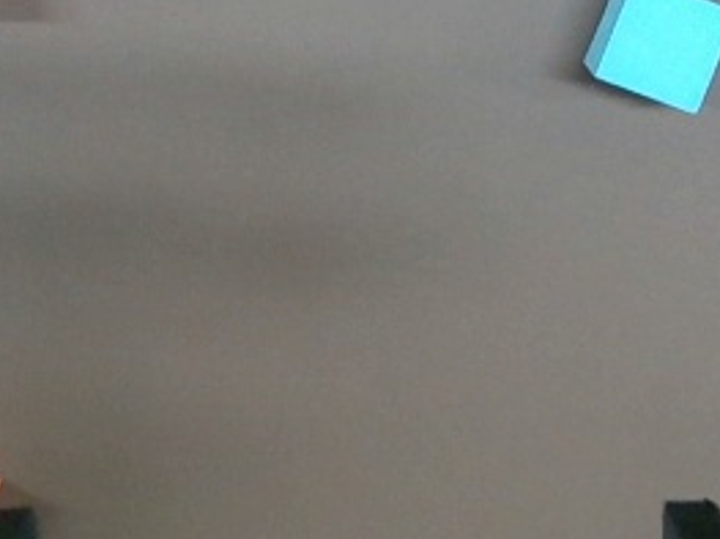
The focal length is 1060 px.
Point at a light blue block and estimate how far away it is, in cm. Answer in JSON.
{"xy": [658, 42], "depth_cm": 55.9}
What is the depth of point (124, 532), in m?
0.687
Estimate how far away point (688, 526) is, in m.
0.140
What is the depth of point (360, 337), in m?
0.656
